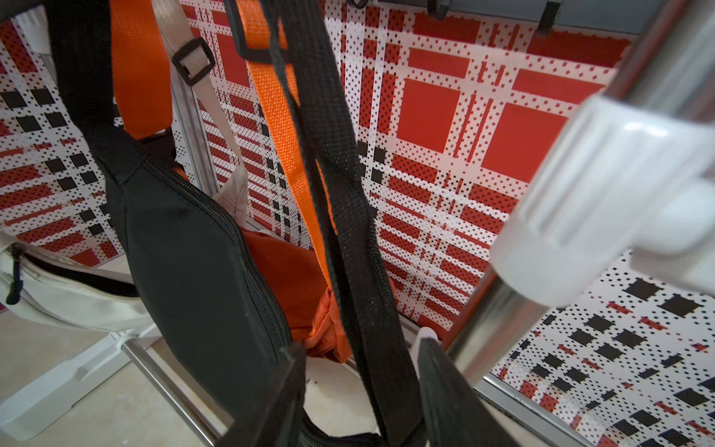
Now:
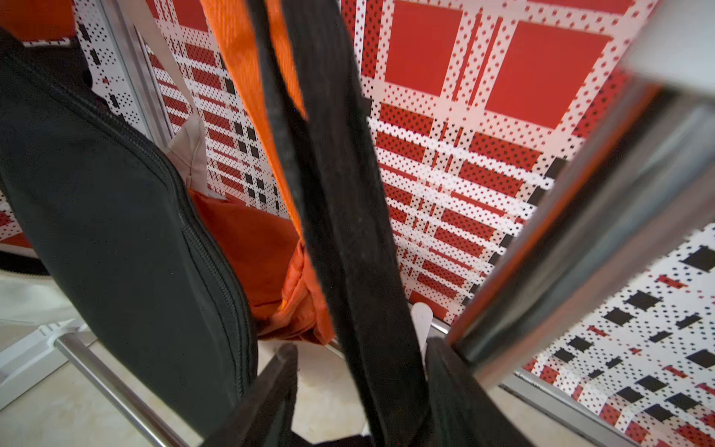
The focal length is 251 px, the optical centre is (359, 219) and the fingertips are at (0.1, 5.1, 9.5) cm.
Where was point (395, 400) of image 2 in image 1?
[395, 408]
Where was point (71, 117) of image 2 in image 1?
[175, 196]
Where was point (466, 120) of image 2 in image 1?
[465, 173]
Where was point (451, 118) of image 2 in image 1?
[453, 171]
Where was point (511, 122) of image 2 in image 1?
[504, 178]
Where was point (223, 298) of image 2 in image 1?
[272, 326]
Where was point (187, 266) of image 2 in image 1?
[245, 299]
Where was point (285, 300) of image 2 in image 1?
[314, 328]
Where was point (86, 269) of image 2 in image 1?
[172, 299]
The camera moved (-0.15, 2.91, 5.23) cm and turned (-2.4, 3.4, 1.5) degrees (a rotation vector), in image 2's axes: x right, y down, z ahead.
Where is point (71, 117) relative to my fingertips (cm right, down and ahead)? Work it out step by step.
Same point in image 1: (175, 196)
Lens distortion: small
Corrected for the turn = (175, 196) rotated by (2.4, -3.4, -1.5) degrees = (149, 189)
Shift in x = 149 - 71 = 78 px
Pixels from centre = 149 - 359 = -210 px
Depth = (focal length × move right - pixels from centre × move ahead) / shift = (251 × (-0.15) - (-210) × 5.23) / 78 = (-37.65 - (-1098.3)) / 78 = 1060.65 / 78 = 13.6 cm
Right of the camera ≈ -15.7 cm
Down from the camera ≈ -5.2 cm
Offset = (right, down, depth) - fingertips = (-15.7, -5.2, 13.6) - (0.1, 5.1, 9.5) = (-15.8, -10.3, 4.1) cm
Would the fingertips close on that exact spot? no
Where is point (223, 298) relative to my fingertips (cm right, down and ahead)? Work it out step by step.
Same point in image 1: (272, 326)
Lens distortion: small
Corrected for the turn = (272, 326) rotated by (2.4, -3.4, -1.5) degrees = (259, 318)
Shift in x = 259 - 223 = 36 px
Pixels from centre = 259 - 359 = -100 px
Depth = (focal length × move right - pixels from centre × move ahead) / shift = (251 × (-0.15) - (-100) × 5.23) / 36 = (-37.65 - (-523)) / 36 = 485.35 / 36 = 13.5 cm
Right of the camera ≈ -7.3 cm
Down from the camera ≈ 4.0 cm
Offset = (right, down, depth) - fingertips = (-7.3, 4.0, 13.5) - (0.1, 5.1, 9.5) = (-7.4, -1.1, 4.0) cm
Would the fingertips close on that exact spot? no
